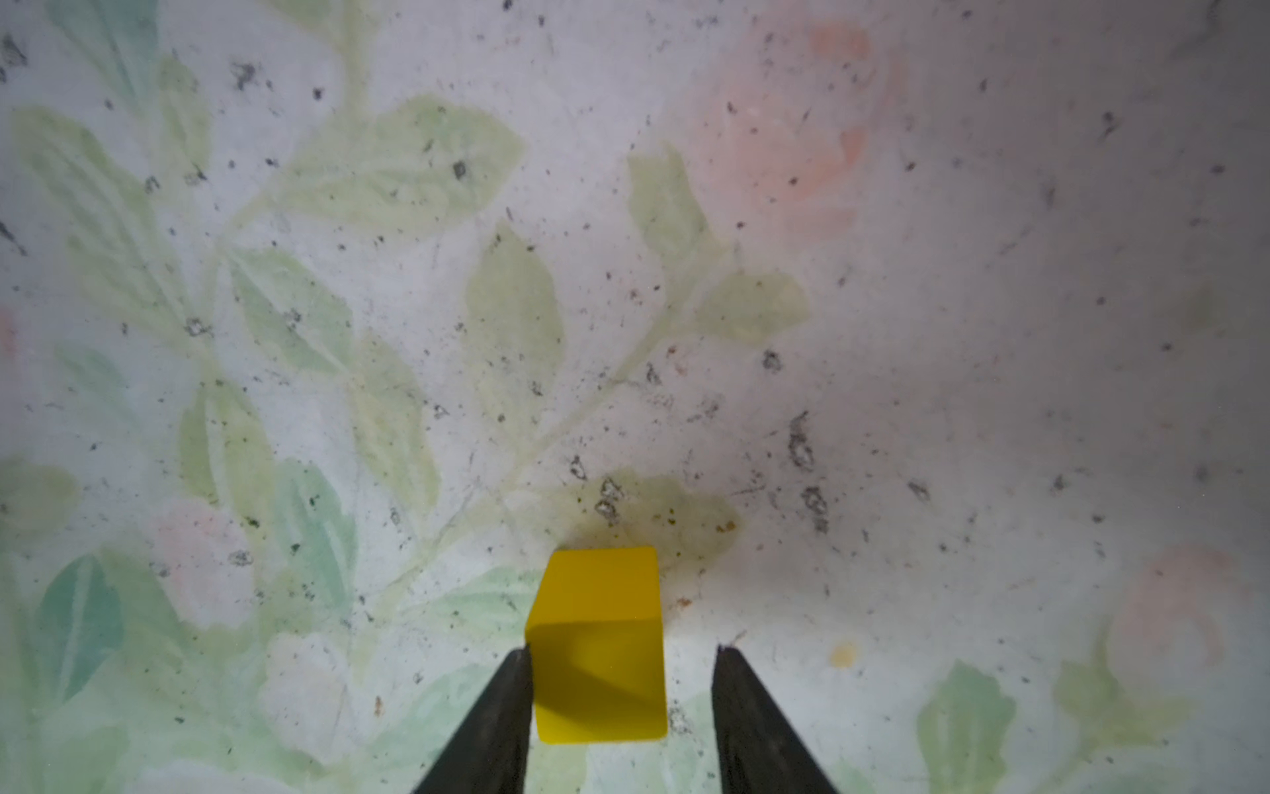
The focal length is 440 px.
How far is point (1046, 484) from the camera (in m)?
0.114
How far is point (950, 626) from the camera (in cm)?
12.4
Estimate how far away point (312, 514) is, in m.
0.125
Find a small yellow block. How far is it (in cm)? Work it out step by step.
Pixel: (592, 630)
Edge pixels: (530, 649), (662, 642)
Span in pixels = sqrt((662 - 530)^2 + (649 - 642)^2) = 132 px
Physical span: about 2.8 cm
Depth = focal length * physical span / span in pixels = 440 * 2.8 / 132 = 9.3 cm
